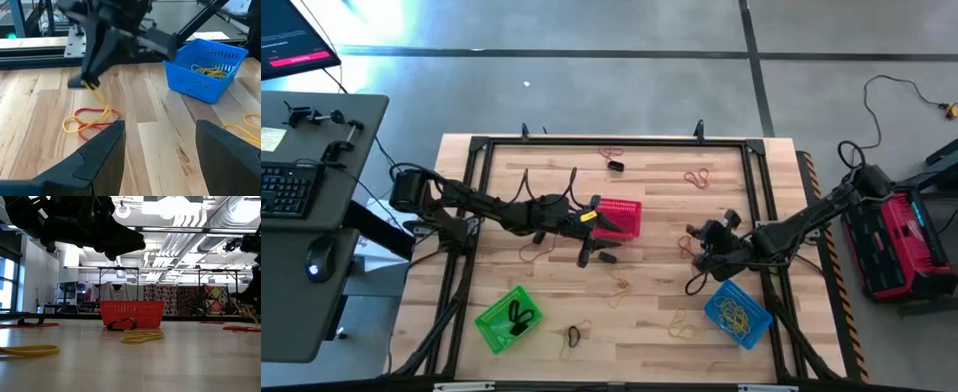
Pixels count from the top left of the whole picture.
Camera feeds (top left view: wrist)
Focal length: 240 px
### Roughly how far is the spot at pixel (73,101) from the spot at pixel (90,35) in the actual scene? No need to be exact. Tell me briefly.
Roughly 15cm in a straight line.

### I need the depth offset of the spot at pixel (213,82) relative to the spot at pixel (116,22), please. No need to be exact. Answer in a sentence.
Depth difference is 9cm.

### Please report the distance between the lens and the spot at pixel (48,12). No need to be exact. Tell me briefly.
Close to 252cm.

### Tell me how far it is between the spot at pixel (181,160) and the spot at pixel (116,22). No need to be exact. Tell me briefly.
Best guess: 19cm.

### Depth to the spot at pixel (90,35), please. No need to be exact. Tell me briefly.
About 32cm from the camera.

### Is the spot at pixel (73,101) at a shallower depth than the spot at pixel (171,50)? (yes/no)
no

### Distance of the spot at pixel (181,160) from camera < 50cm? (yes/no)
yes

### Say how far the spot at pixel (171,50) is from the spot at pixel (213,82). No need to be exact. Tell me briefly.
About 13cm, straight-line.

